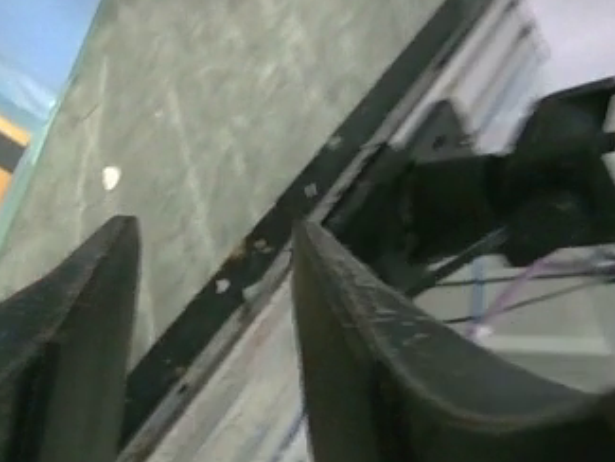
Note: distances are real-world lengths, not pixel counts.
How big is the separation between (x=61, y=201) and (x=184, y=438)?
124mm

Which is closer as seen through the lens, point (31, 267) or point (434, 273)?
point (31, 267)

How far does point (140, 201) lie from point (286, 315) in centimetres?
11.4

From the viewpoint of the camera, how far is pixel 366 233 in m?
0.458

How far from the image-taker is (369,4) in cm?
49.9

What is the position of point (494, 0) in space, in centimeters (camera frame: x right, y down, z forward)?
(16.3, -20.1, 64.9)

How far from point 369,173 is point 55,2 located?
241 millimetres

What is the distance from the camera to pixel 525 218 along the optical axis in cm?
42.6

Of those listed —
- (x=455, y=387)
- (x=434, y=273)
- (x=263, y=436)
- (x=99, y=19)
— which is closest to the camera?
(x=455, y=387)

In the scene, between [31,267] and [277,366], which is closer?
[31,267]

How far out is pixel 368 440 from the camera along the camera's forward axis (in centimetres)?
7.6

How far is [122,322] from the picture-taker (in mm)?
125

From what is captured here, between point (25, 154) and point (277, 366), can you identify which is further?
point (277, 366)

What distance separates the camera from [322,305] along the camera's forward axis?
106 mm

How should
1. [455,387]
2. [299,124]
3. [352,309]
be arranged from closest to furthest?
1. [455,387]
2. [352,309]
3. [299,124]

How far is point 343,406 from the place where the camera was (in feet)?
0.298

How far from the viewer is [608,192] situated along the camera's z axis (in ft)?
1.295

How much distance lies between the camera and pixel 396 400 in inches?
2.70

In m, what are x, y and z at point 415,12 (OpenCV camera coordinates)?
(0.079, -0.162, 0.545)

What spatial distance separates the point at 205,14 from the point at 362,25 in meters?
0.146

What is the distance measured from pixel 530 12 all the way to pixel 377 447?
0.687 meters

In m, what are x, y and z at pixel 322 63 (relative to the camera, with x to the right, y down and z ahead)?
(0.009, -0.104, 0.454)

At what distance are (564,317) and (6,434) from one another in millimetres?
823
